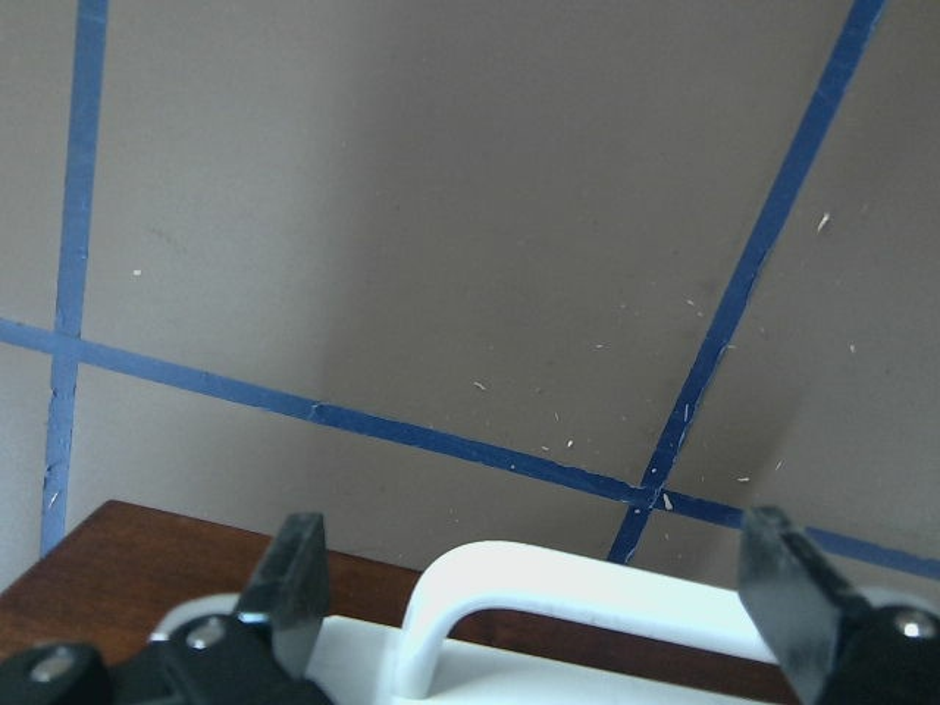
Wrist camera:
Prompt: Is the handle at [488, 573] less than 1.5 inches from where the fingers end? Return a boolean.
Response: True

